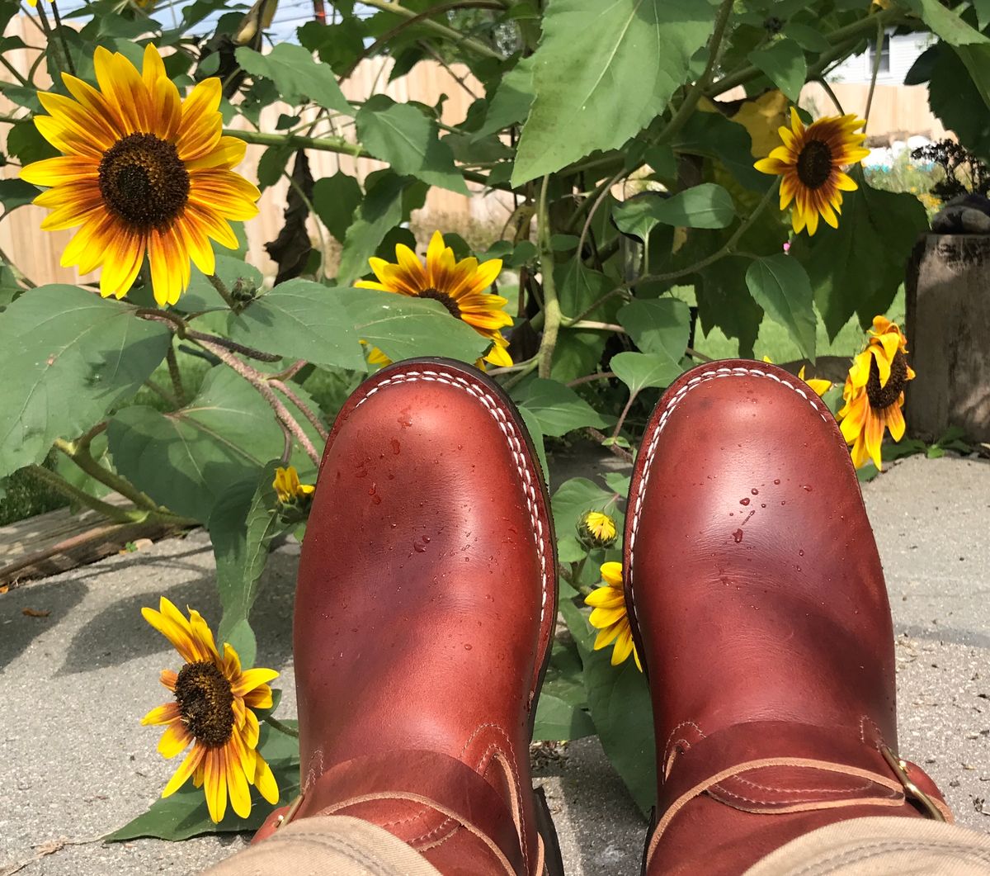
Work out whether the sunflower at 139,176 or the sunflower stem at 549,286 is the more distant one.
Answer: sunflower stem
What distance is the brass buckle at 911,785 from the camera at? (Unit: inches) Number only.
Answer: 28.3
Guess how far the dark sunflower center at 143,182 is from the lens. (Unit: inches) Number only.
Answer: 30.5
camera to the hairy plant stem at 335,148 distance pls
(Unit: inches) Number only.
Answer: 45.3
